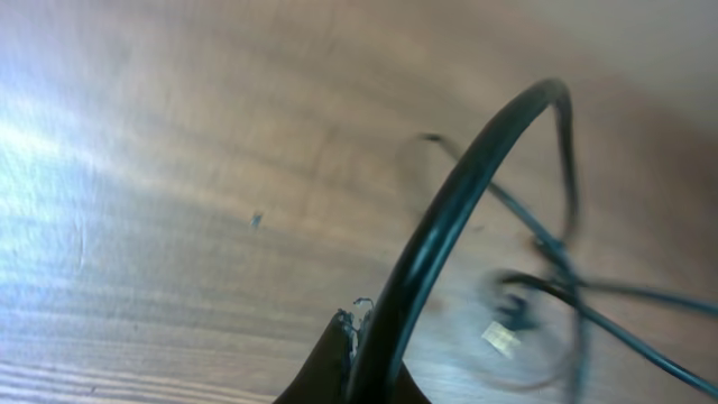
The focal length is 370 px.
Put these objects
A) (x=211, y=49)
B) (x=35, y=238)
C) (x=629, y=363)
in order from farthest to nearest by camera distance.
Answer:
(x=629, y=363) → (x=211, y=49) → (x=35, y=238)

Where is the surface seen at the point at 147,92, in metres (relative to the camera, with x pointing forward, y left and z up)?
(0.272, 0.160, 0.083)

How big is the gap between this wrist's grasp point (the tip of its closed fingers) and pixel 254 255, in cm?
20.2

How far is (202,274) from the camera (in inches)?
10.34

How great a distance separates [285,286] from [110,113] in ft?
0.588

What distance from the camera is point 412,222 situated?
0.347m

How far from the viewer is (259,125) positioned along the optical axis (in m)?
0.304

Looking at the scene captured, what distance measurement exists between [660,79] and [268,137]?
2.029 feet

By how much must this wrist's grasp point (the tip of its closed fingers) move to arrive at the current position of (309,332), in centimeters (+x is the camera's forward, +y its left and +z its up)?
(19.0, 3.9, -6.8)

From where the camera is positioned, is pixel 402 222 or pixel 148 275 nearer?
pixel 148 275

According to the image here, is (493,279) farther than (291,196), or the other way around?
(493,279)

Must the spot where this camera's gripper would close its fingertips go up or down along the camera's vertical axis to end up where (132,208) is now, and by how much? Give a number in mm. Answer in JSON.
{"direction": "up", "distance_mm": 30}

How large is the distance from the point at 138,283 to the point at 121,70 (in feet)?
0.516

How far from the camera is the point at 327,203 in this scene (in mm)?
314

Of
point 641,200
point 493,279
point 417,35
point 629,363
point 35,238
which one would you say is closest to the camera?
point 35,238

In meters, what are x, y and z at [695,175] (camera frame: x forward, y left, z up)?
(0.601, -0.559, 0.046)

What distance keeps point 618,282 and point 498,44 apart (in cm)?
33.9

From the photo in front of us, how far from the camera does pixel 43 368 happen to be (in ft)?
0.709

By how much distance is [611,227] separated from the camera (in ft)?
1.567

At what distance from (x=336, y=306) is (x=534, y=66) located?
406mm

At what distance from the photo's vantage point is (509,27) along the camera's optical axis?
1.553 feet

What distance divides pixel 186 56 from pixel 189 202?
0.393 ft

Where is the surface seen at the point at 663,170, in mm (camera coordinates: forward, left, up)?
(561, -474, 51)

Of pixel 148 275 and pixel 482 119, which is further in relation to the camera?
pixel 482 119

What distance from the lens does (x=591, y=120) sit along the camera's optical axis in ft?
1.666

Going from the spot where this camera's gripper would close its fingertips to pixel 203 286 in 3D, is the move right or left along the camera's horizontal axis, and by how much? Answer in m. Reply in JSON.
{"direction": "left", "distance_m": 0.112}

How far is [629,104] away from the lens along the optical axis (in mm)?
560
